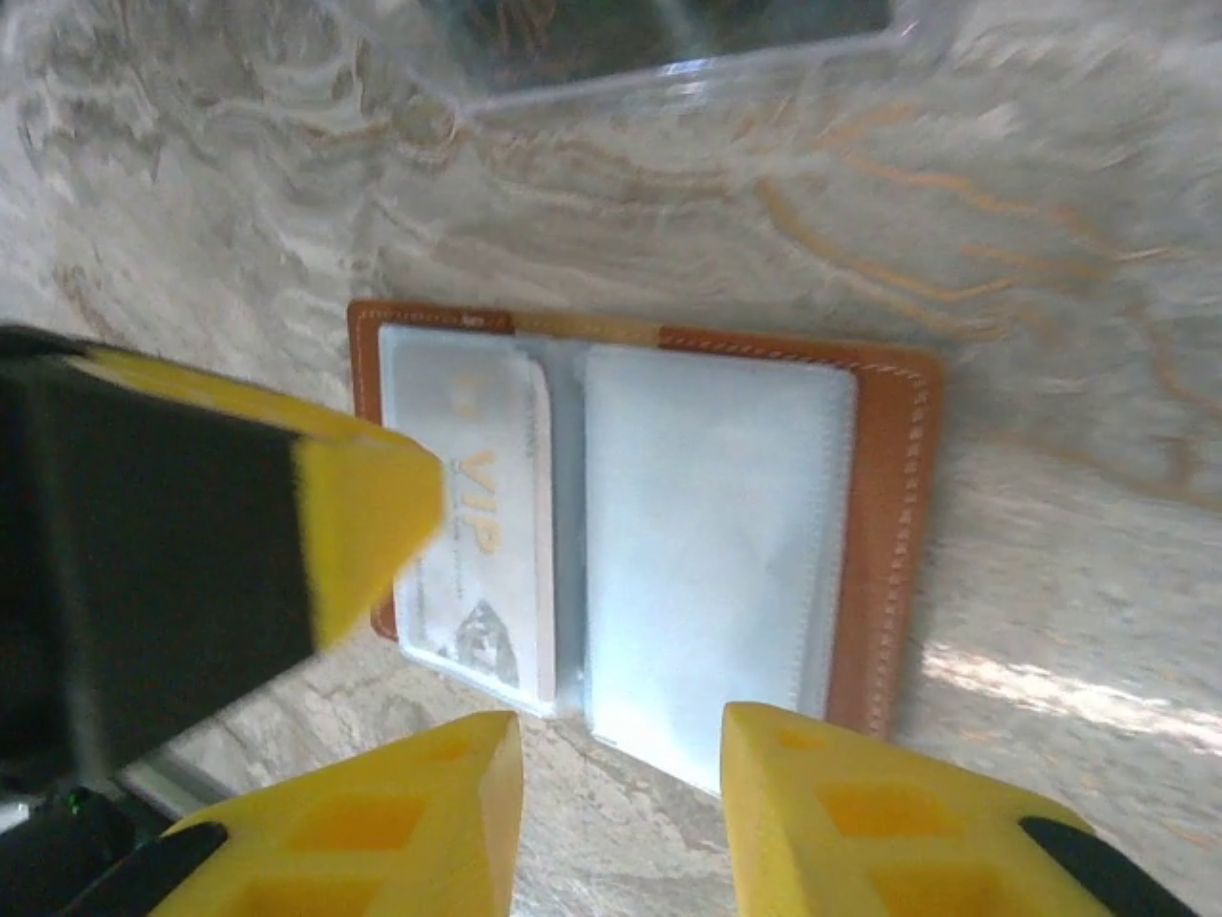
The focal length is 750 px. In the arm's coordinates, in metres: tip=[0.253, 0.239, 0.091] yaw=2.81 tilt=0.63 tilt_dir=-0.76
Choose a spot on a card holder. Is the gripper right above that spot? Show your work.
Card holder: pixel (697, 520)
Spot straight below the gripper: (796, 589)
Gap right in the picture: about -0.022 m
Gap up in the picture: about 0.011 m
Picture right, in the arm's axes = (cos(yaw), sin(yaw)) = (cos(2.81), sin(2.81)) = (-0.946, 0.326)
Picture up, in the arm's axes = (-sin(yaw), cos(yaw)) = (-0.326, -0.946)
Move = gap right * picture right + gap up * picture up = -0.022 * (-0.946, 0.326) + 0.011 * (-0.326, -0.946) = (0.017, -0.018) m
New position = tip + move = (0.253, 0.239) + (0.017, -0.018) = (0.270, 0.221) m
Length of the move = sqrt(0.017^2 + (-0.018)^2) = 0.025 m
Lined up (within 0.02 m)? 0.025 >= 0.02, so no
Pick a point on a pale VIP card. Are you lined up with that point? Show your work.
Pale VIP card: pixel (461, 392)
Spot straight below the gripper: (796, 589)
Gap right in the picture: about -0.087 m
Gap up in the picture: about 0.035 m
Picture right, in the arm's axes = (cos(yaw), sin(yaw)) = (cos(2.81), sin(2.81)) = (-0.946, 0.326)
Picture up, in the arm's axes = (-sin(yaw), cos(yaw)) = (-0.326, -0.946)
Move = gap right * picture right + gap up * picture up = -0.087 * (-0.946, 0.326) + 0.035 * (-0.326, -0.946) = (0.071, -0.061) m
New position = tip + move = (0.253, 0.239) + (0.071, -0.061) = (0.324, 0.178) m
Length of the move = sqrt(0.071^2 + (-0.061)^2) = 0.094 m
Lined up (within 0.02 m)? 0.094 >= 0.02, so no
